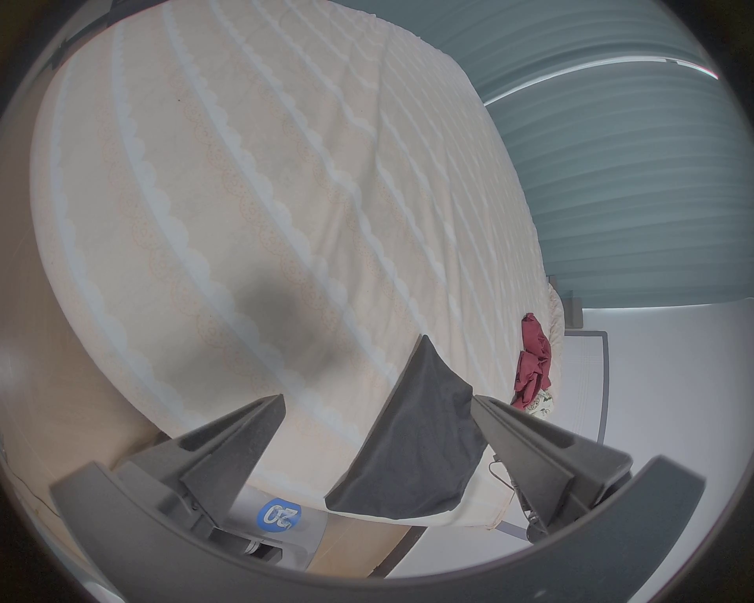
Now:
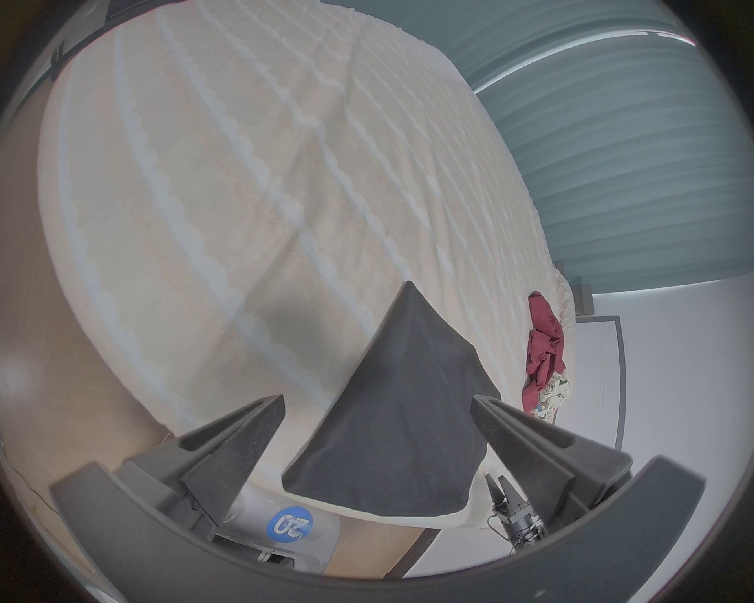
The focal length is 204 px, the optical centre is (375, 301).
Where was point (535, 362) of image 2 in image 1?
[523, 381]
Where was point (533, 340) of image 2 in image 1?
[522, 360]
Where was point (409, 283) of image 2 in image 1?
[425, 337]
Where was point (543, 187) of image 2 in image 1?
[543, 203]
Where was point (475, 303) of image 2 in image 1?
[475, 340]
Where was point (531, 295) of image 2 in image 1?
[524, 317]
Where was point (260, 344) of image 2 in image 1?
[313, 408]
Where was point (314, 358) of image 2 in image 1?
[353, 412]
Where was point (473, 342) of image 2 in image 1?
[471, 379]
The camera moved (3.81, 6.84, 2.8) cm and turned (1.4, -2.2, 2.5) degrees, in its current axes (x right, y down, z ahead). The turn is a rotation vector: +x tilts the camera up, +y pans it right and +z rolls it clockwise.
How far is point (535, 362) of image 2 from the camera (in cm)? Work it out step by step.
In image 1: (523, 381)
Lens distortion: too large to triangulate
Estimated depth ≈ 47.7 cm
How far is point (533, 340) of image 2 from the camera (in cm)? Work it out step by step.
In image 1: (522, 360)
Lens distortion: too large to triangulate
Estimated depth ≈ 50.7 cm
